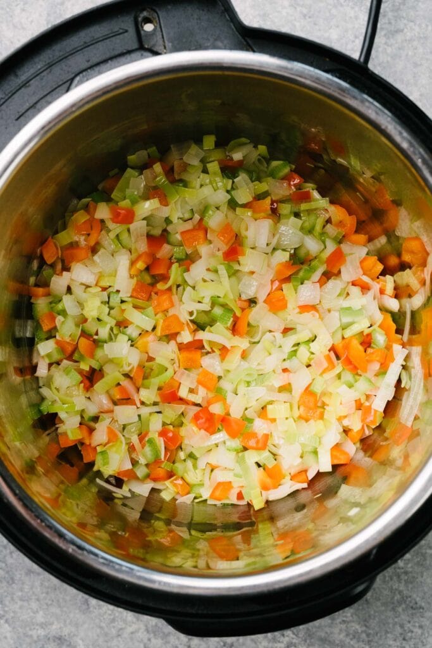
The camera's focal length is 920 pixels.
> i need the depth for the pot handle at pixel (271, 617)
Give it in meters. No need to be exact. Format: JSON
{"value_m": 0.47}
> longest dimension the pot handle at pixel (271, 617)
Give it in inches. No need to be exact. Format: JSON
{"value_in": 4}
